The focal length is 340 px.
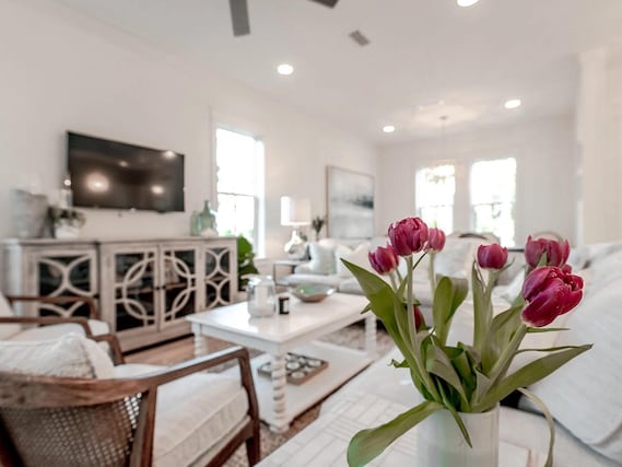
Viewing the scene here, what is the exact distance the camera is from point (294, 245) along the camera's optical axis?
4677 millimetres

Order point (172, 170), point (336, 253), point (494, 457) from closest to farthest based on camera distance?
point (494, 457), point (172, 170), point (336, 253)

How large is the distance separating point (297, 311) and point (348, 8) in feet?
7.97

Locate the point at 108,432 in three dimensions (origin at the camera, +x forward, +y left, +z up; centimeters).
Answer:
(85, 51, -50)

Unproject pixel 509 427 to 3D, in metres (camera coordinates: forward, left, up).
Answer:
(0.94, -0.54, -0.53)

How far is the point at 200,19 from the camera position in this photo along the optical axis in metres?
2.86

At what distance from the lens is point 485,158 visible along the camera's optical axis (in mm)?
6204

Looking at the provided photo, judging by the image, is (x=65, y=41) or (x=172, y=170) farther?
(x=172, y=170)

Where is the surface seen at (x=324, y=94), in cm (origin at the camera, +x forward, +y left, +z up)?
(455, -17, 186)

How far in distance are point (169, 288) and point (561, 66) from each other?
4.73m

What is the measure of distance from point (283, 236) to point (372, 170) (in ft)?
10.0

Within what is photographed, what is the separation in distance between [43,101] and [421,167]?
604cm

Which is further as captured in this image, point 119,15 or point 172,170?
point 172,170

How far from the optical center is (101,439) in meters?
0.84

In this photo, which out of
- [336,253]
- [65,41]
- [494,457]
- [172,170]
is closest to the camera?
[494,457]

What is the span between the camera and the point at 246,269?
3985 mm

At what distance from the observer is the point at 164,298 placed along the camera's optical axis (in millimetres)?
2927

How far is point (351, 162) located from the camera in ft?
21.1

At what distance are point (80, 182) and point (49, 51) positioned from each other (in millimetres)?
1029

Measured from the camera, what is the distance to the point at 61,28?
2709mm

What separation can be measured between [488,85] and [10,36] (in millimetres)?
4830

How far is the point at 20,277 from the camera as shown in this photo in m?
2.21

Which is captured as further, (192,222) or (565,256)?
(192,222)
